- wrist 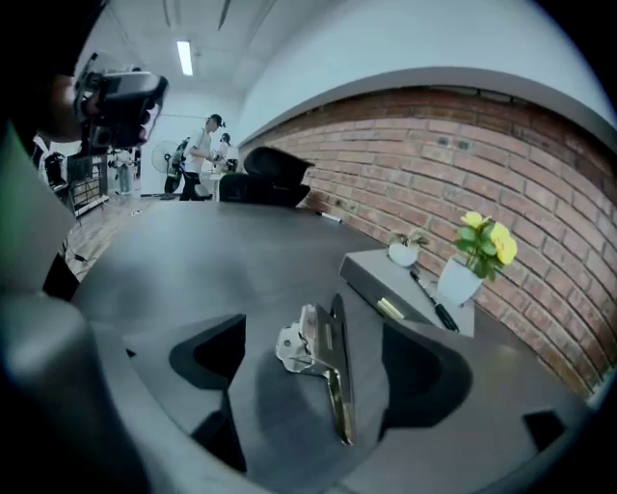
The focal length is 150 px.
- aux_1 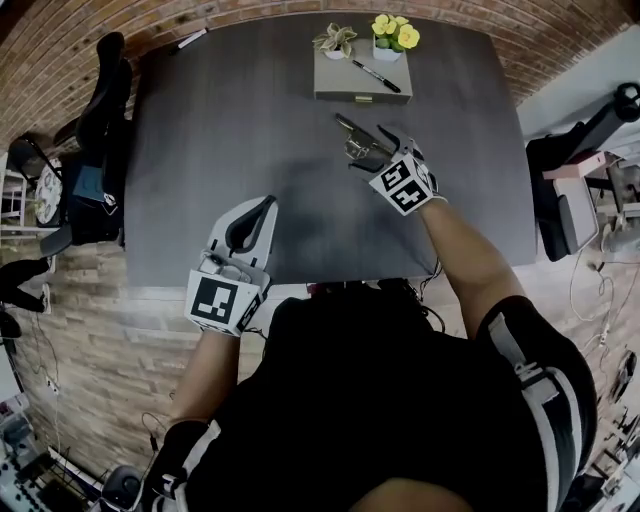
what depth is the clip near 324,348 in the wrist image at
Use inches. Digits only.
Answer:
4.3
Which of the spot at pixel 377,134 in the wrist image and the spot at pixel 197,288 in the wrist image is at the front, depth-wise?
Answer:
spot at pixel 197,288 in the wrist image
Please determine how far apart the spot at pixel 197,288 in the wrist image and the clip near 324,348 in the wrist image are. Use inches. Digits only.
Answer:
7.1
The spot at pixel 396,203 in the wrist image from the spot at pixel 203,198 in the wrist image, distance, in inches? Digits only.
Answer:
42.0
